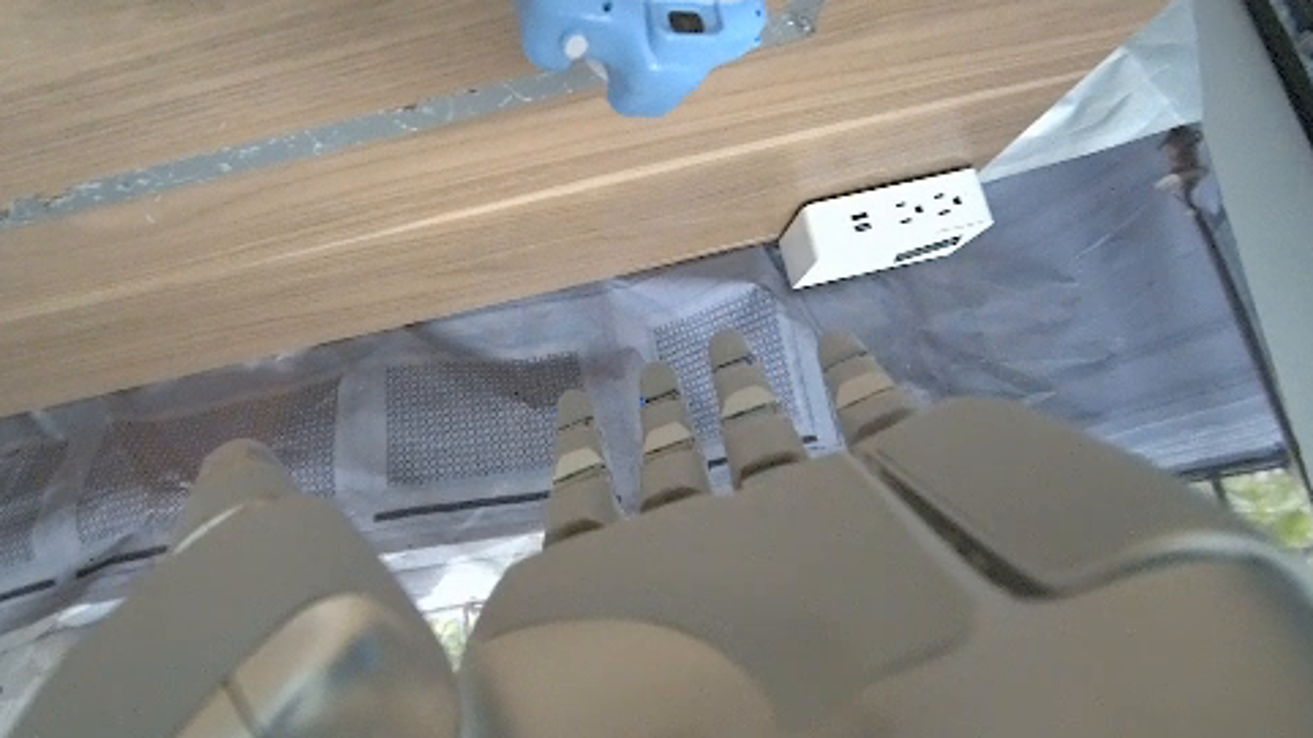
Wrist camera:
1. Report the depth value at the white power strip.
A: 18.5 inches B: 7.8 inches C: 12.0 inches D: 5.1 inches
A
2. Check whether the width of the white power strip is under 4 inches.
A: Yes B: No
A
